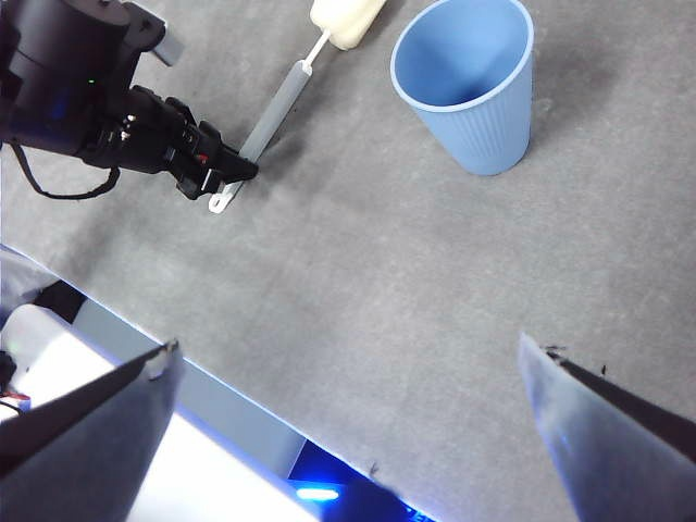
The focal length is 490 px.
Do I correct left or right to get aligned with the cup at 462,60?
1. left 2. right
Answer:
2
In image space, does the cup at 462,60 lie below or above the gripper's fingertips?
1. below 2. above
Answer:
2
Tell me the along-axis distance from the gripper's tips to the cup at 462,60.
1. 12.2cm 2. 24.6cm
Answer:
2
